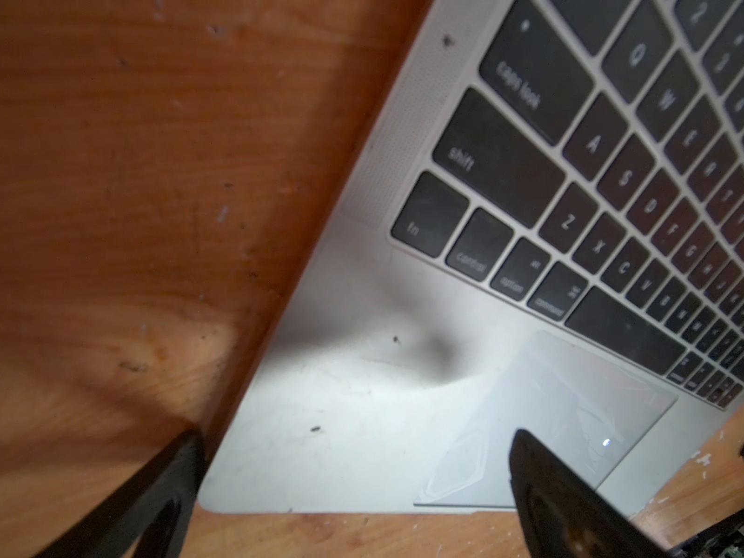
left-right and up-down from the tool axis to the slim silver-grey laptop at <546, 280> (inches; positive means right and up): 2.4, 1.6
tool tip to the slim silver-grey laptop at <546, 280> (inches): 3.1
